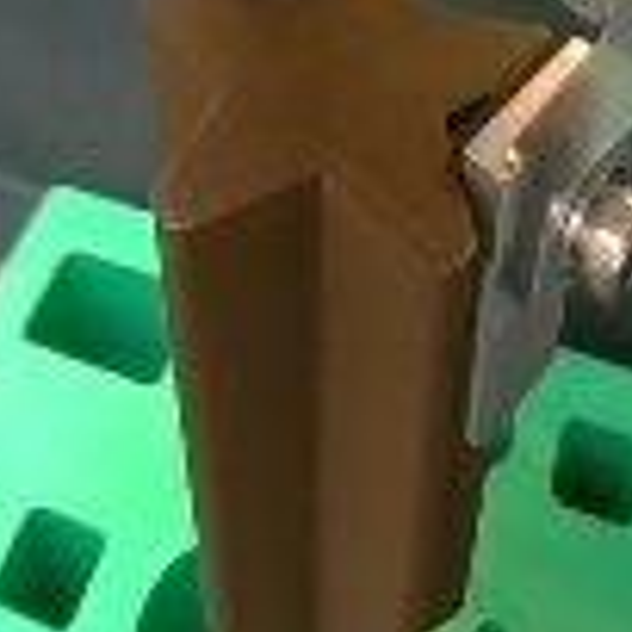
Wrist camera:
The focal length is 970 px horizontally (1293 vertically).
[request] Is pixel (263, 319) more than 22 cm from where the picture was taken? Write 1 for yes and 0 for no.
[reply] 0
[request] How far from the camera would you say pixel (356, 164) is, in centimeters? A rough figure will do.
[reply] 11 cm
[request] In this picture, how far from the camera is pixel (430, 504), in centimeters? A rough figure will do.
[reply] 13 cm
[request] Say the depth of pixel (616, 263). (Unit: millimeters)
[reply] 107 mm
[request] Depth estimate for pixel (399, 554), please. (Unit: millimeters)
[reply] 131 mm
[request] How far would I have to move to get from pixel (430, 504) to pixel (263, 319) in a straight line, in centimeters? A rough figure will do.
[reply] 3 cm
